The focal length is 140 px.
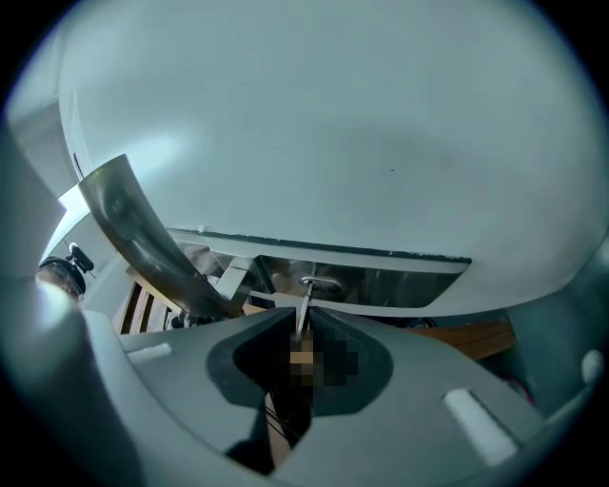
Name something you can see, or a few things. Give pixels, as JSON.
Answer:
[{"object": "lever", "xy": [144, 238]}, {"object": "lock plate", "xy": [389, 279]}, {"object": "keyhole", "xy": [319, 282]}, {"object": "key", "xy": [305, 300]}]

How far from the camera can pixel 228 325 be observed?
0.066m

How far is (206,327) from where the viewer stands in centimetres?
6.0

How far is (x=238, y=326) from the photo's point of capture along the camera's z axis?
0.218ft
